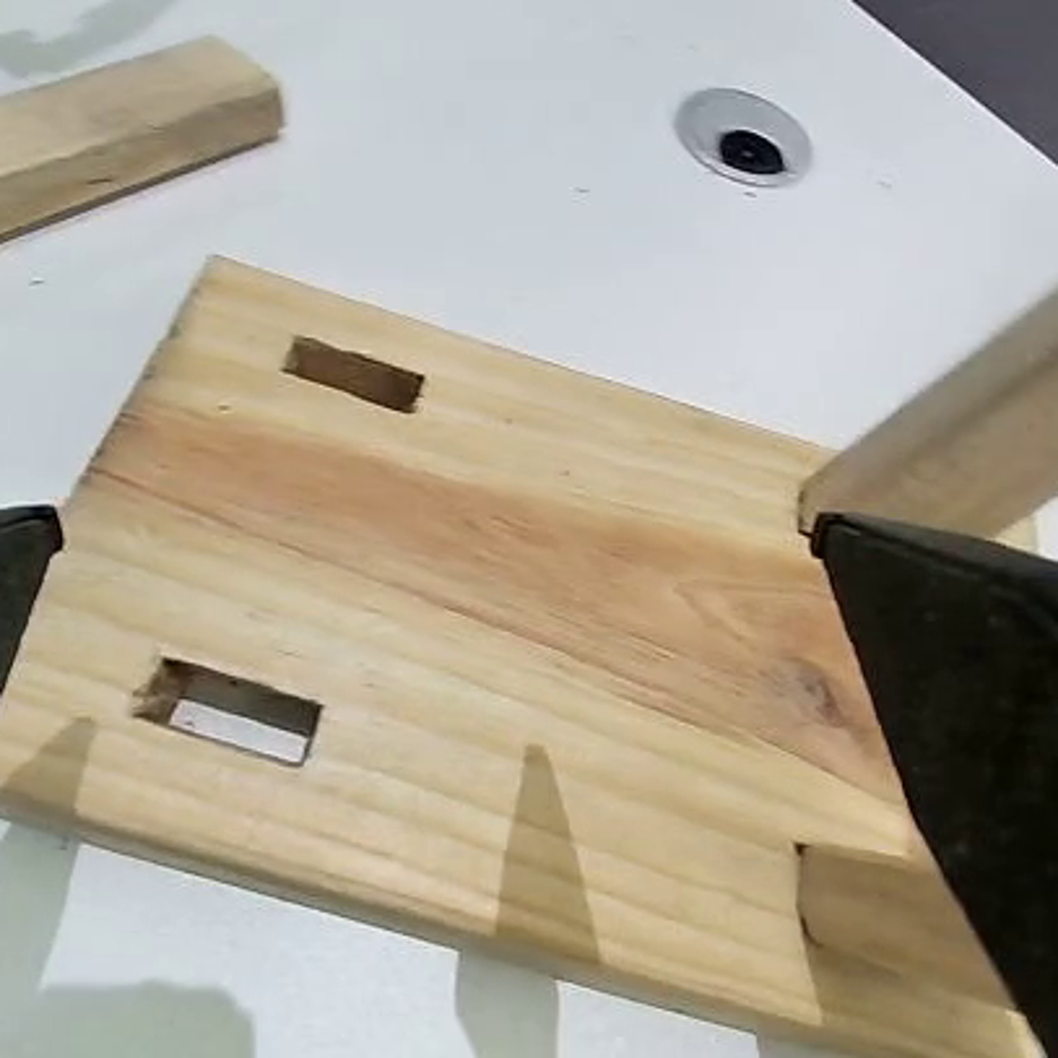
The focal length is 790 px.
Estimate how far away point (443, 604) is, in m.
0.18
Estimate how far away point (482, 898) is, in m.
0.16
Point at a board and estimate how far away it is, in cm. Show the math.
Pixel: (523, 591)
Edge pixels: (494, 945), (658, 397)
Span in pixels = √((658 - 494)² + (945 - 397)²) = 572 px
Physical span ≈ 14.5 cm
Depth = focal length · physical span / span in pixels = 790 · 14.5 / 572 = 20.0 cm
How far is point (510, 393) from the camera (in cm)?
22.0
